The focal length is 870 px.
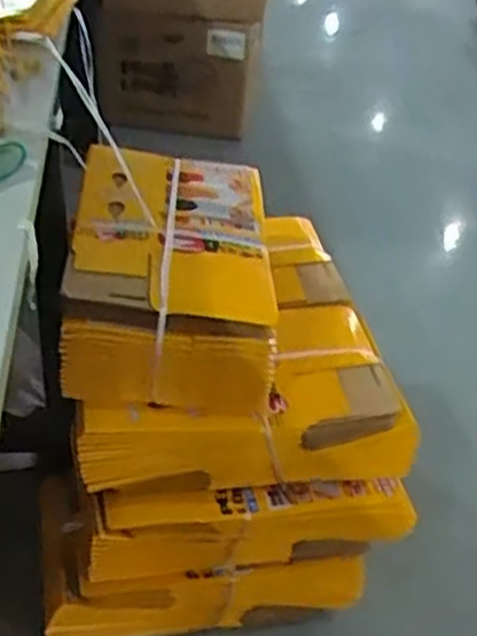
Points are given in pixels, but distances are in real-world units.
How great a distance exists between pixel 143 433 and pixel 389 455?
32.9cm

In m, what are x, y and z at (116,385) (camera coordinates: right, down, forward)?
(-0.153, 0.085, 1.092)

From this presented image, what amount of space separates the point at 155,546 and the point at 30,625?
0.30m

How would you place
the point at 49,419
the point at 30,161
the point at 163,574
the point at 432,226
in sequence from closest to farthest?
the point at 30,161, the point at 163,574, the point at 49,419, the point at 432,226

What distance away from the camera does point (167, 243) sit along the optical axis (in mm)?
1161

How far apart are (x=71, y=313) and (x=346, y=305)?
482 millimetres

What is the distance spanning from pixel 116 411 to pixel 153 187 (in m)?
0.37

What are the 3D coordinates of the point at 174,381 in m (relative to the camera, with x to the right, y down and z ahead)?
(-0.080, 0.079, 1.090)

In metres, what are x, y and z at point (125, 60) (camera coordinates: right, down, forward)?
(-0.301, -0.679, 2.393)

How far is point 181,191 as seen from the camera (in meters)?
1.26

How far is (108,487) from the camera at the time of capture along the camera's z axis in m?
1.11

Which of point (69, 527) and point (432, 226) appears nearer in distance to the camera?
point (69, 527)

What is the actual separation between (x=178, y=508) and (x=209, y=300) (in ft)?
0.95

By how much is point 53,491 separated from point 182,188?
19.58 inches

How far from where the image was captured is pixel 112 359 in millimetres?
1071

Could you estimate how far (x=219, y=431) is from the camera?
1093 millimetres

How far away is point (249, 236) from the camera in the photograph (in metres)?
1.23

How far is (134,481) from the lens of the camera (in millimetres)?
1116

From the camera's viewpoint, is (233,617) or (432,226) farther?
(432,226)

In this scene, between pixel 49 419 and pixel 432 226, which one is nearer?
pixel 49 419

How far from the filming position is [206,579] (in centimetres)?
119.3

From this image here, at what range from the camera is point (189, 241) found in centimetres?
117.9

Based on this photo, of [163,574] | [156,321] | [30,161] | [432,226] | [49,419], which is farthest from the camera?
[432,226]
